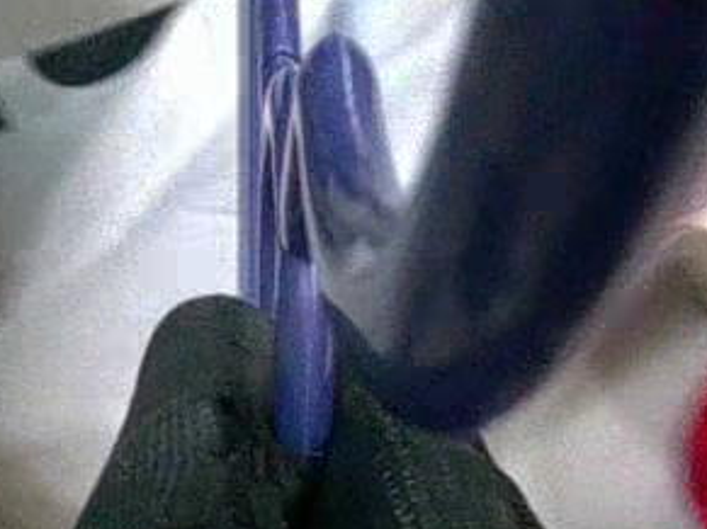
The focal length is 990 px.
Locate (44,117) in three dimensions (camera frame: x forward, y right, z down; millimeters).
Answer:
(303, -98, -47)

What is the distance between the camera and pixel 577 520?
260 mm

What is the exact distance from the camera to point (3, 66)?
12.32 inches

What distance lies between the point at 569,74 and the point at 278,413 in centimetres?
3.3

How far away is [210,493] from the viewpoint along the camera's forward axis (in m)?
0.064

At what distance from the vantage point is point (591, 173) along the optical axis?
7.7cm

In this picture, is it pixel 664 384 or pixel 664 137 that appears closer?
pixel 664 137

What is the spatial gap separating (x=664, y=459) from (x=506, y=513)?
0.224 m

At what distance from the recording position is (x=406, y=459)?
2.71 inches

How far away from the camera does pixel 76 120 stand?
306mm

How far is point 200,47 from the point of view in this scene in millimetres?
331

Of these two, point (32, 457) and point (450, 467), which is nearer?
point (450, 467)

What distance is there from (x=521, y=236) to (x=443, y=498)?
2.2 centimetres

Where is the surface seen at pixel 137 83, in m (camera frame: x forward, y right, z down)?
(0.318, -0.071, -0.059)

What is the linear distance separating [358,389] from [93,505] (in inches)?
0.89

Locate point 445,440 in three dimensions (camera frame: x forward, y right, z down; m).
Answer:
(0.072, 0.006, 0.013)

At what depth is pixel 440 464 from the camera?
2.72 inches

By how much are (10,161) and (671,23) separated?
255 mm

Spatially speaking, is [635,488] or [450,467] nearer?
[450,467]

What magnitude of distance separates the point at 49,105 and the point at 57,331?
0.276 feet

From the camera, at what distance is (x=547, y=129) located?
7.7cm
